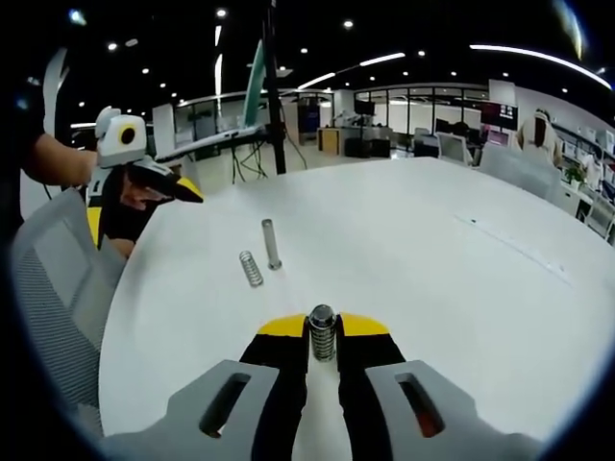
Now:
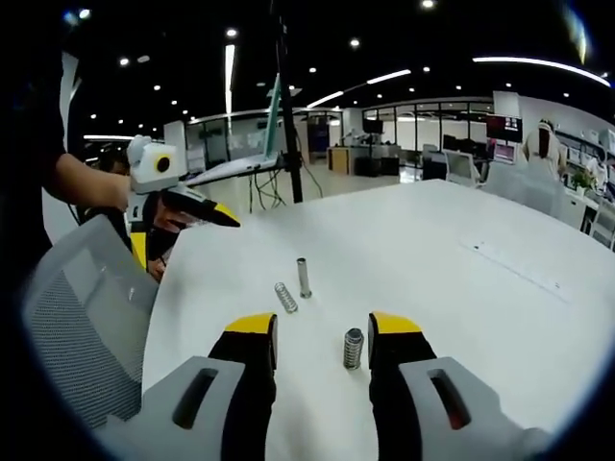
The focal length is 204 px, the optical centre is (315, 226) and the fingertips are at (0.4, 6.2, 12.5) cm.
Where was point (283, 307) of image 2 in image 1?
[248, 280]
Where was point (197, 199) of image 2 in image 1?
[161, 172]
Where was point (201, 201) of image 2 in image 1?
[165, 174]
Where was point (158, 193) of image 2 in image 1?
[123, 167]
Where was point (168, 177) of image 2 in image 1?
[133, 149]
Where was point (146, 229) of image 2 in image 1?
[104, 203]
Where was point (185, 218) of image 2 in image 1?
[151, 194]
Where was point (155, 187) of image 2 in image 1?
[119, 161]
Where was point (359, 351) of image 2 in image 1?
[332, 340]
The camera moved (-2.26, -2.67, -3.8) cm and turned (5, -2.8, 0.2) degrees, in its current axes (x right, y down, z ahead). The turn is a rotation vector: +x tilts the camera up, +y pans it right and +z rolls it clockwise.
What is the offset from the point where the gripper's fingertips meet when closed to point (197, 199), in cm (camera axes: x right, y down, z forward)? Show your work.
Same point in image 1: (161, 172)
Lens distortion: too large to triangulate
Depth ≈ 24.4 cm
Right of the camera ≈ -16.1 cm
Down from the camera ≈ -3.7 cm
Offset = (right, down, depth) - fingertips = (-16.1, -3.7, 24.4) - (0.4, 6.2, 12.5) = (-16.5, -9.9, 11.9) cm
Would closing now pinch that exact spot? no
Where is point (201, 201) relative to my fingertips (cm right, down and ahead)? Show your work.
Same point in image 1: (165, 174)
Lens distortion: too large to triangulate
Depth ≈ 24.7 cm
Right of the camera ≈ -15.6 cm
Down from the camera ≈ -3.5 cm
Offset = (right, down, depth) - fingertips = (-15.6, -3.5, 24.7) - (0.4, 6.2, 12.5) = (-16.0, -9.7, 12.2) cm
Would closing now pinch that exact spot? no
